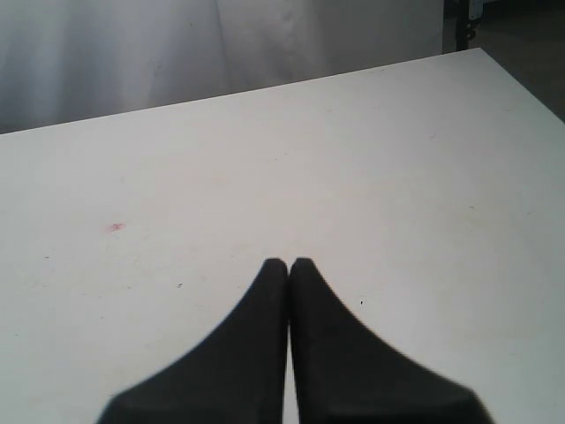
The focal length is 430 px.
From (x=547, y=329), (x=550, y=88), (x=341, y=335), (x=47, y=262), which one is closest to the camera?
(x=341, y=335)

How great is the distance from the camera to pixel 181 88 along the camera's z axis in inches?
32.39

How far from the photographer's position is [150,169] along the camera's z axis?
1.754 feet

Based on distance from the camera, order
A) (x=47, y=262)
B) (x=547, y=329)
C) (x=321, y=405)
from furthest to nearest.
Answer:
(x=47, y=262) → (x=547, y=329) → (x=321, y=405)

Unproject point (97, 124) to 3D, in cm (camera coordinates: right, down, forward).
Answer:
(-28.0, -10.7, 66.8)

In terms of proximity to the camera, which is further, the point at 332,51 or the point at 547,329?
the point at 332,51

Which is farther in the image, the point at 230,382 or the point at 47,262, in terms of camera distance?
the point at 47,262

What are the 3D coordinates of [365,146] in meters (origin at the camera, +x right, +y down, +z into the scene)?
(0.094, -0.054, 0.490)

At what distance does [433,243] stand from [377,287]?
0.065 m

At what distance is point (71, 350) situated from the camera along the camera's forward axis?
0.337 metres

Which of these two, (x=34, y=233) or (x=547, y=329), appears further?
(x=34, y=233)

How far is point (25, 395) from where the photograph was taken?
1.021ft

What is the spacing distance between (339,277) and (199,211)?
0.564ft

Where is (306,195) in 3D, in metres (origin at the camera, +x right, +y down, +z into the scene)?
(0.026, 0.001, 0.437)

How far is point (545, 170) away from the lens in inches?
15.87

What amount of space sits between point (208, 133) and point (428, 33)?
515 millimetres

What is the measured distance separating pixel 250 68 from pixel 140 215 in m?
0.442

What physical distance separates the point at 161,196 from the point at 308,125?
200 millimetres

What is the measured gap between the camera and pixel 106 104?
0.838 m

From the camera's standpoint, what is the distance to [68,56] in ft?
2.606

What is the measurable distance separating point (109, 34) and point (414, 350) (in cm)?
73.7

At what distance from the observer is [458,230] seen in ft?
1.194

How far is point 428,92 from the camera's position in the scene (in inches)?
22.14
